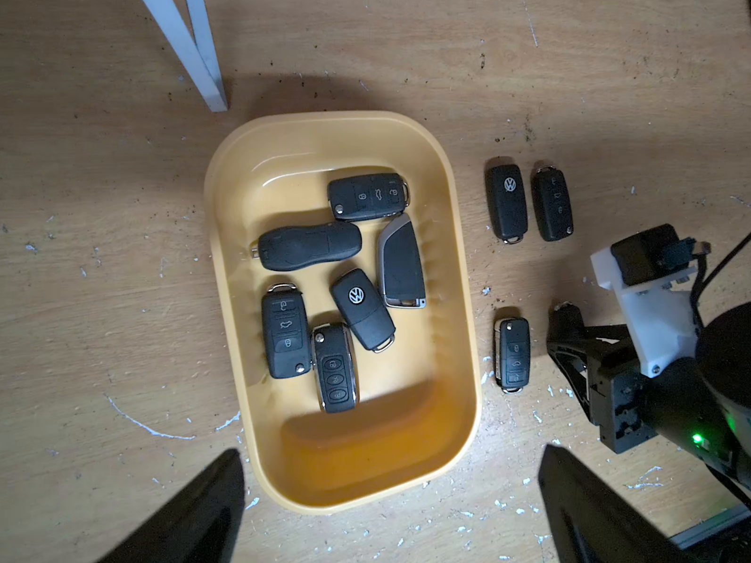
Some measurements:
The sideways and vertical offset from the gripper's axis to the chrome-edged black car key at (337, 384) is 0.041 metres left and 0.097 metres down.
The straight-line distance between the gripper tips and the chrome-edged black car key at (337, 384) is 0.169 metres.
